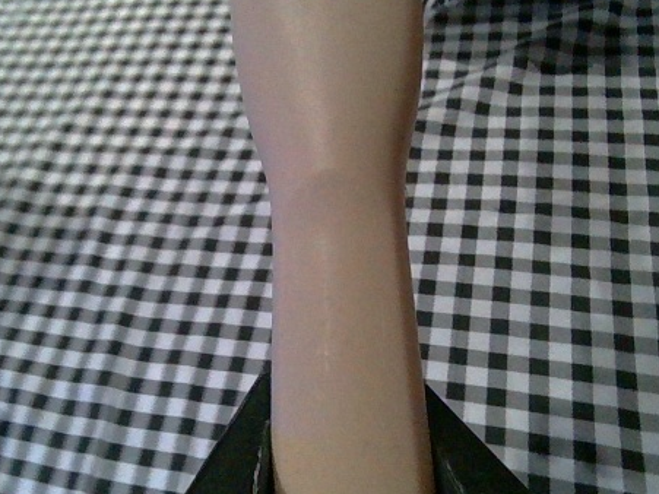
<question>The spot at (357, 202) is how far from the camera (millimeters)?</question>
<answer>92 mm.</answer>
<question>The spot at (507, 66) is how far from the camera (millimeters)?</question>
<answer>429 mm.</answer>
<question>The spot at (404, 256) is how far from the camera (millimeters)?</question>
<answer>93 mm.</answer>
<question>The spot at (553, 199) is how far from the camera (millimeters)?</question>
<answer>371 mm.</answer>
